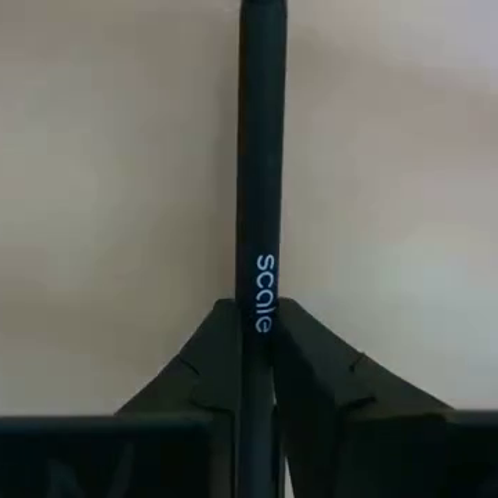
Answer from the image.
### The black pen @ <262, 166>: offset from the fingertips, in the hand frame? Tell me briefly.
Travel 0.2 centimetres to the left, 3.9 centimetres up and 0.0 centimetres back.

